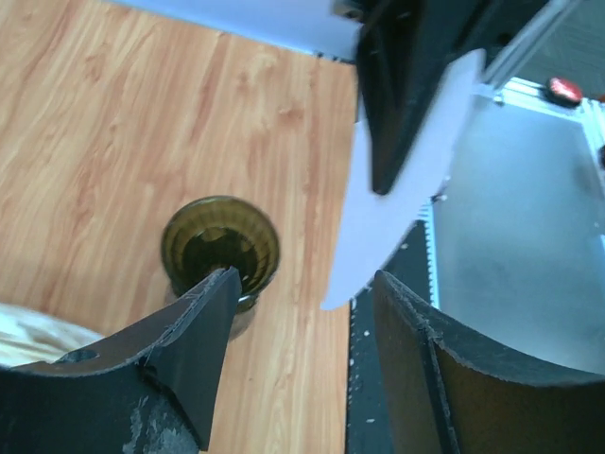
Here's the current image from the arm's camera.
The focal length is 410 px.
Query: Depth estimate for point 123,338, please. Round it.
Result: Around 3 in
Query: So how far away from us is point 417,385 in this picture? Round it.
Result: Around 4 in
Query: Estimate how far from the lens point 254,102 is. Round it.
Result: Around 27 in
